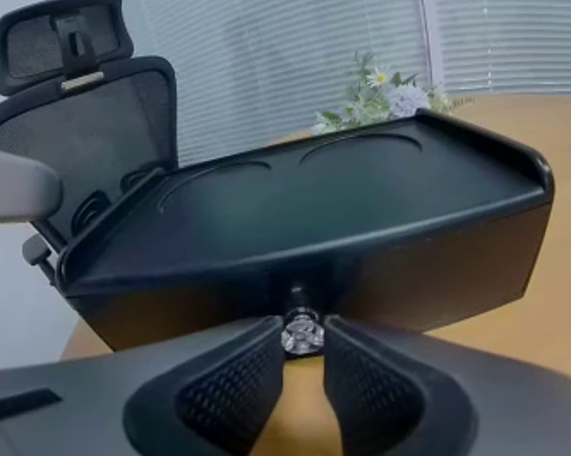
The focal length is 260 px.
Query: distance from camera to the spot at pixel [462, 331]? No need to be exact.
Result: 4 inches
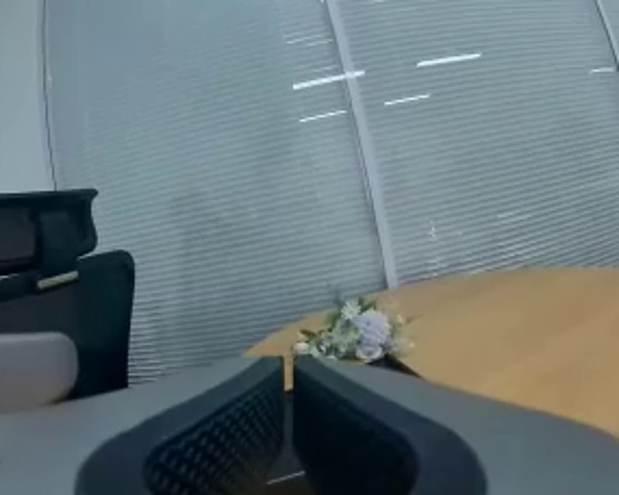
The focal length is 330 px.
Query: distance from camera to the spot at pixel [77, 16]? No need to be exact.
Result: 33 inches
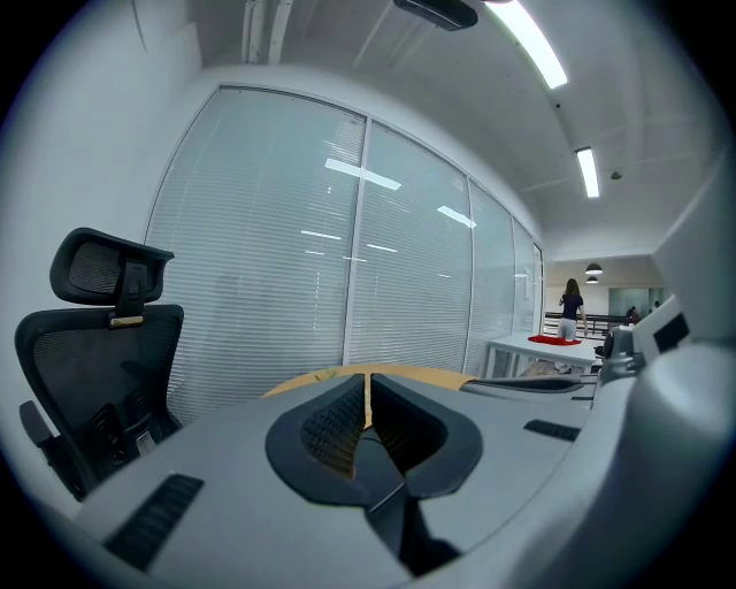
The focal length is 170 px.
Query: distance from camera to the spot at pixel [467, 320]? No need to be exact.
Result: 52 inches
